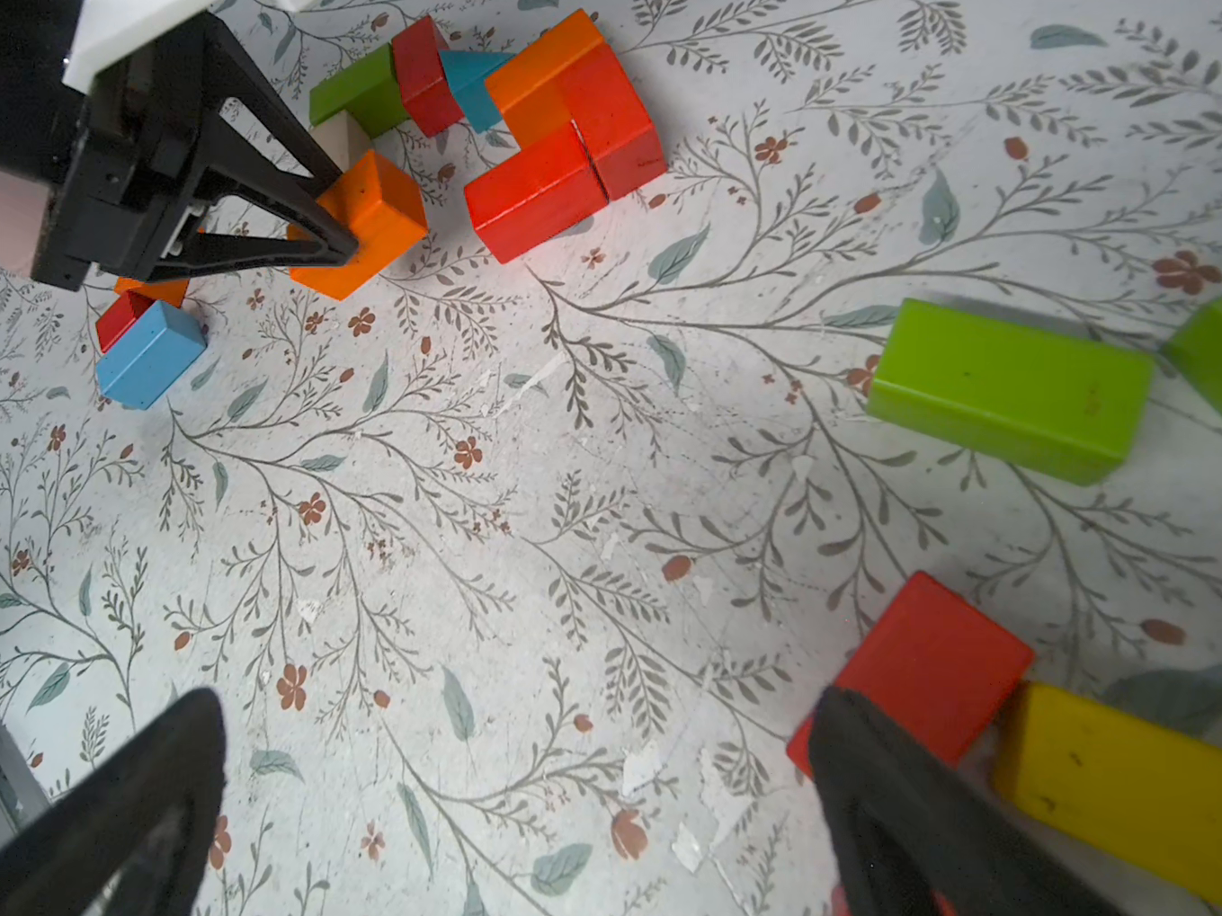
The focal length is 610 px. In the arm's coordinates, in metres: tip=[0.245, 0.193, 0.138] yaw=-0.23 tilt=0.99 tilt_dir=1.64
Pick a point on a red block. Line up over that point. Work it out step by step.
Red block: pixel (925, 663)
Going straight down, the gripper lands at: (687, 718)
Offset right in the picture ≈ 0.068 m
Offset up in the picture ≈ 0.013 m
Picture right, in the arm's axes = (cos(yaw), sin(yaw)) = (cos(-0.23), sin(-0.23)) = (0.974, -0.228)
Picture up, in the arm's axes = (-sin(yaw), cos(yaw)) = (0.228, 0.974)
Move = offset right × picture right + offset up × picture up = 0.068 × (0.974, -0.228) + 0.013 × (0.228, 0.974) = (0.069, -0.003) m
New position = tip + move = (0.245, 0.193) + (0.069, -0.003) = (0.314, 0.190) m
Distance to move = √(0.069² + (-0.003)²) = 0.069 m
Already lined up (within 0.02 m)? 0.069 ≥ 0.02, so no
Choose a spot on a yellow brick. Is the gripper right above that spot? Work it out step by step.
Yellow brick: pixel (1195, 807)
Going straight down, the gripper lands at: (687, 718)
Offset right in the picture ≈ 0.112 m
Offset up in the picture ≈ -0.014 m
Picture right, in the arm's axes = (cos(yaw), sin(yaw)) = (cos(-0.23), sin(-0.23)) = (0.974, -0.228)
Picture up, in the arm's axes = (-sin(yaw), cos(yaw)) = (0.228, 0.974)
Move = offset right × picture right + offset up × picture up = 0.112 × (0.974, -0.228) + (-0.014) × (0.228, 0.974) = (0.106, -0.039) m
New position = tip + move = (0.245, 0.193) + (0.106, -0.039) = (0.351, 0.154) m
Distance to move = √(0.106² + (-0.039)²) = 0.113 m
Lined up (within 0.02 m)? 0.113 ≥ 0.02, so no
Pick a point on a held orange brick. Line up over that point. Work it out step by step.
Held orange brick: pixel (377, 223)
Going straight down, the gripper lands at: (687, 718)
Offset right in the picture ≈ -0.101 m
Offset up in the picture ≈ 0.174 m
Picture right, in the arm's axes = (cos(yaw), sin(yaw)) = (cos(-0.23), sin(-0.23)) = (0.974, -0.228)
Picture up, in the arm's axes = (-sin(yaw), cos(yaw)) = (0.228, 0.974)
Move = offset right × picture right + offset up × picture up = -0.101 × (0.974, -0.228) + 0.174 × (0.228, 0.974) = (-0.059, 0.193) m
New position = tip + move = (0.245, 0.193) + (-0.059, 0.193) = (0.186, 0.386) m
Distance to move = √((-0.059)² + 0.193²) = 0.202 m
Already lined up (within 0.02 m)? 0.202 ≥ 0.02, so no
